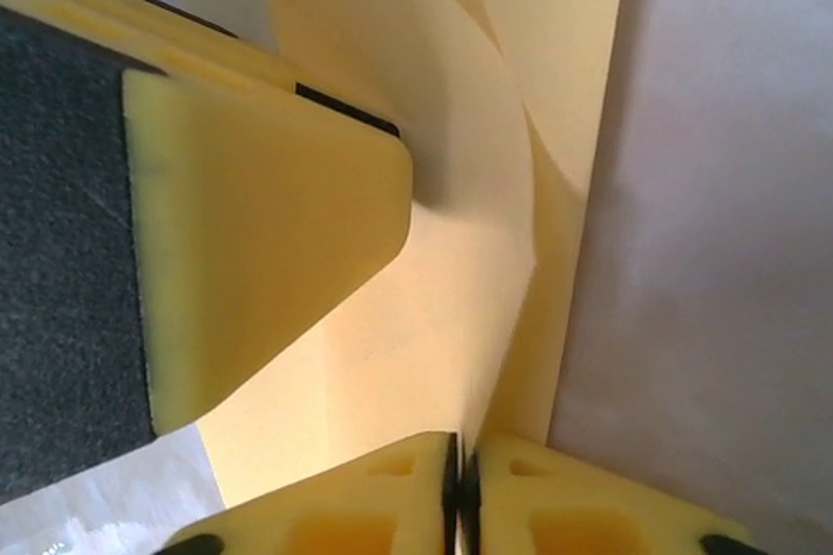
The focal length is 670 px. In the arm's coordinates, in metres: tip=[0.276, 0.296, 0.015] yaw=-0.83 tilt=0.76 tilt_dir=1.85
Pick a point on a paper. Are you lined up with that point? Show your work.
Paper: at (477, 53)
Going straight down, the gripper lands at: (483, 453)
Gap right in the image: about 0.001 m
Gap up in the image: about 0.056 m
Image right, in the arm's axes = (cos(yaw), sin(yaw)) = (cos(-0.83), sin(-0.83)) = (0.675, -0.738)
Image up, in the arm's axes = (-sin(yaw), cos(yaw)) = (0.738, 0.675)
Move = gap right * image right + gap up * image up = 0.001 * (0.675, -0.738) + 0.056 * (0.738, 0.675) = (0.042, 0.037) m
Target = tip + move = (0.276, 0.296) + (0.042, 0.037) = (0.318, 0.333) m
Length of the move = sqrt(0.042^2 + 0.037^2) = 0.056 m
Lined up (within 0.02 m)? 0.056 >= 0.02, so no
